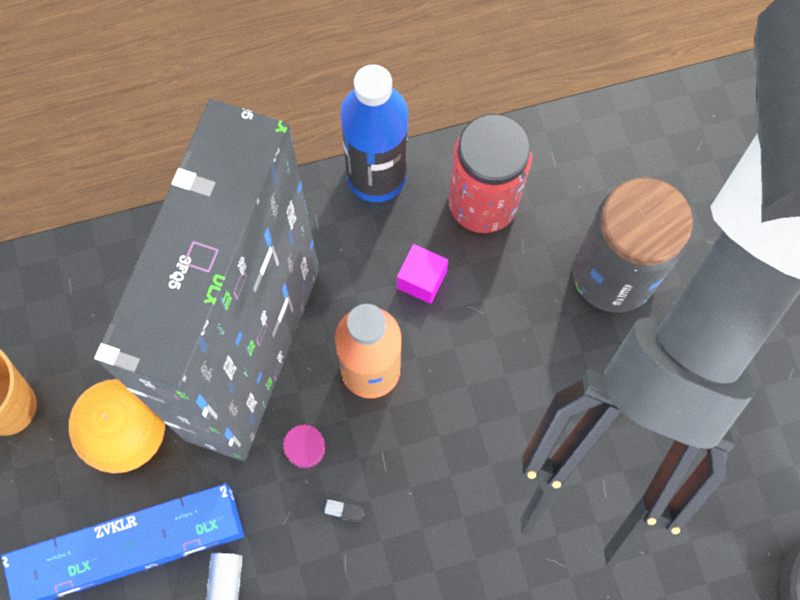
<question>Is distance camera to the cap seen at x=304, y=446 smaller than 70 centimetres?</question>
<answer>No.</answer>
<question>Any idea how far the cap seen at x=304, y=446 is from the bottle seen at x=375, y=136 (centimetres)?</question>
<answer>Approximately 27.7 centimetres.</answer>
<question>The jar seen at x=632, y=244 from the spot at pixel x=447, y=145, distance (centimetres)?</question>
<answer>Approximately 25.5 centimetres.</answer>
